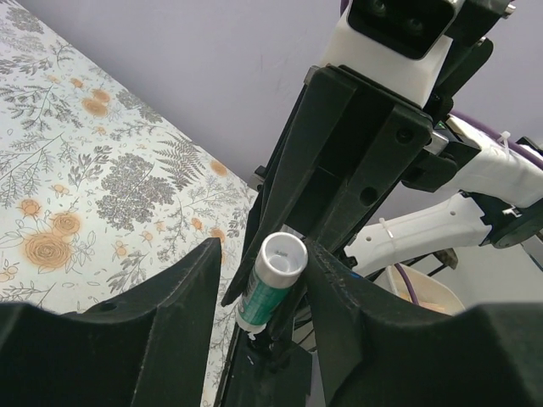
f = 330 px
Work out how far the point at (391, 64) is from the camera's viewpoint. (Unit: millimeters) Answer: I'd say 157 millimeters.
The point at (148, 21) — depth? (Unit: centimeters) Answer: It's 58.8 centimeters away.
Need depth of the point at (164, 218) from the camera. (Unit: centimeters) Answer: About 48.0 centimeters.
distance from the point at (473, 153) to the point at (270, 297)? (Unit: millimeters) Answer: Estimated: 250 millimeters.
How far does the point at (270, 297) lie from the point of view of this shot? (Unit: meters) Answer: Maybe 0.142 meters.
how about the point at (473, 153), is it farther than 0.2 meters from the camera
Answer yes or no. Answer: yes
